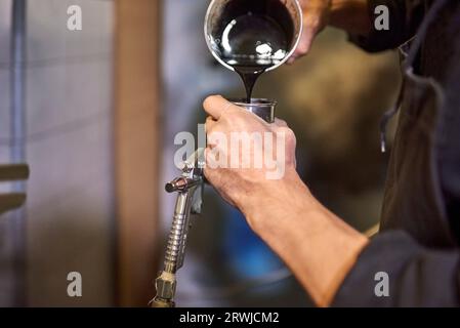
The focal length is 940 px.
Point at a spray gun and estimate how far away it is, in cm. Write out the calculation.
Location: (191, 207)
Edges: (152, 305), (242, 100)
Size in pixels = sqrt((242 - 152)^2 + (305 - 100)^2) = 224 px
Real size: about 21.5 cm
Distance from the camera = focal length * real size / size in pixels = 940 * 21.5 / 224 = 90.2 cm
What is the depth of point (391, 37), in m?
1.057
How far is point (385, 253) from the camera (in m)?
0.787
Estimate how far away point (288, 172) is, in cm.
87.3
